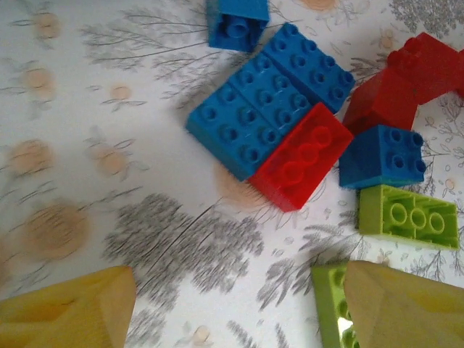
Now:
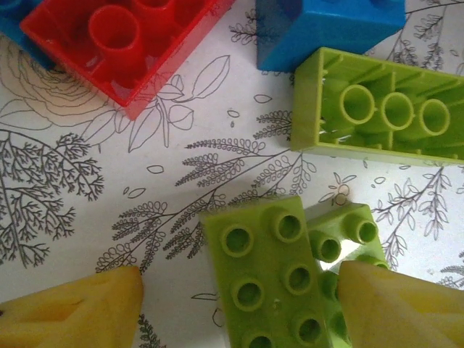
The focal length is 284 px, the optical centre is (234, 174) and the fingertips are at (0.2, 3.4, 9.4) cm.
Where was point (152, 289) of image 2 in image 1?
[285, 313]
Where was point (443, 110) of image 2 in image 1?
[440, 219]
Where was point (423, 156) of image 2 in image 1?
[430, 243]
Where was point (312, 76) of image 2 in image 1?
[376, 197]
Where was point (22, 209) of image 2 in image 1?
[224, 257]
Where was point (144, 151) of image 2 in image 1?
[284, 229]
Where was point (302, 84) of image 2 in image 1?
[368, 199]
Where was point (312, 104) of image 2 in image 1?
[376, 211]
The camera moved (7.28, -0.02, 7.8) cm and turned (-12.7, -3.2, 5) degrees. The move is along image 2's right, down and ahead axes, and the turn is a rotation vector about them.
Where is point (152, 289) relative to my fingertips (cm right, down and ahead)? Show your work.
Same point in image 1: (285, 313)
Lens distortion: small
Without the rotation = (285, 313) rotated by (12.7, 3.2, -5) degrees = (306, 238)
Shift in x = 306 - 152 = 154 px
Pixels from centre = 306 - 234 = 72 px
Depth = (focal length * move right - pixels from centre * move ahead) / shift = (284 * 7.28 - 72 * 7.8) / 154 = (2067.52 - 561.6) / 154 = 1505.92 / 154 = 9.8 cm
Right of the camera = (x - centre x) * depth / focal length = (152 - 234) * 9.8 / 284 = -2.8 cm
Down from the camera = (y - centre y) * depth / focal length = (289 - 174) * 9.8 / 284 = 4.0 cm
Offset = (right, down, depth) - fingertips = (-2.8, 4.0, 9.8) - (0.2, 3.4, 9.4) = (-3.0, 0.6, 0.4) cm
Would the fingertips close on that exact spot? maybe
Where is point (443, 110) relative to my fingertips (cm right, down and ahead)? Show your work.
Same point in image 1: (440, 219)
Lens distortion: small
Without the rotation = (440, 219) rotated by (12.7, 3.2, -5) degrees = (465, 137)
Shift in y = 137 - 110 = 27 px
Pixels from centre = 137 - 174 = -37 px
Depth = (focal length * move down - pixels from centre * move ahead) / shift = (284 * (-0.02) - (-37) * 7.8) / 27 = (-5.68 - (-288.6)) / 27 = 282.92 / 27 = 10.5 cm
Right of the camera = (x - centre x) * depth / focal length = (443 - 234) * 10.5 / 284 = 7.7 cm
Down from the camera = (y - centre y) * depth / focal length = (110 - 174) * 10.5 / 284 = -2.4 cm
Offset = (right, down, depth) - fingertips = (7.7, -2.4, 10.5) - (0.2, 3.4, 9.4) = (7.5, -5.8, 1.1) cm
Would the fingertips close on that exact spot? no
